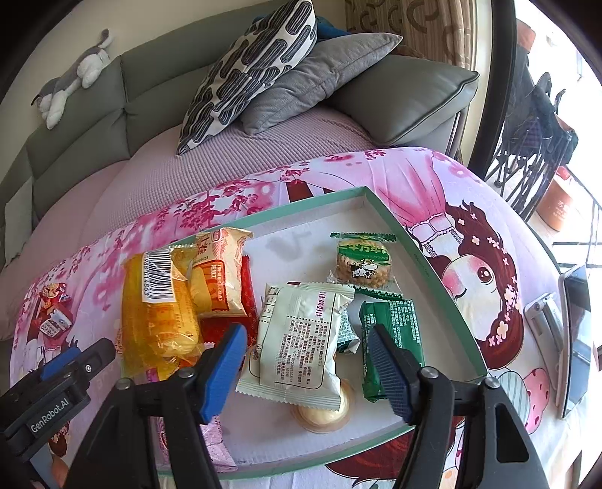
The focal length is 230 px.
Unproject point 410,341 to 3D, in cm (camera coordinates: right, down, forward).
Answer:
(7.4, 5.4, 14.6)

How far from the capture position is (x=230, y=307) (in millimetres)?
164

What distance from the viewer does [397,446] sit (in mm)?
123

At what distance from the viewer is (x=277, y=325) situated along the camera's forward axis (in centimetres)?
14.1

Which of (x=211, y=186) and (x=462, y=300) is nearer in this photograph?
(x=462, y=300)

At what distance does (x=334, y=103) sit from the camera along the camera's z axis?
44.8 centimetres

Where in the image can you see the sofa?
(94, 113)

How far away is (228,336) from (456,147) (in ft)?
2.008

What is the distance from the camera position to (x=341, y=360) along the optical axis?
0.557 ft

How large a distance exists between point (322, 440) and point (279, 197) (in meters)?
0.270

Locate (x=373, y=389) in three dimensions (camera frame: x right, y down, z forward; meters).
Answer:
(0.046, 0.083, 0.135)

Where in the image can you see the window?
[587,113]

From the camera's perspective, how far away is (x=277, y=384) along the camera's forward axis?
126 millimetres

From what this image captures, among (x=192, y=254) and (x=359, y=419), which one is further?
(x=192, y=254)

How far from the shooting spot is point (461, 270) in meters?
0.200

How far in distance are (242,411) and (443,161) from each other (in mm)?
449

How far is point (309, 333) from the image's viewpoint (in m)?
0.137

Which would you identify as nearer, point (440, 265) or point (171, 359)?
point (171, 359)

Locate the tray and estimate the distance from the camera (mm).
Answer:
(301,241), 244 mm

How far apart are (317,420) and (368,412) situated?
0.151 feet
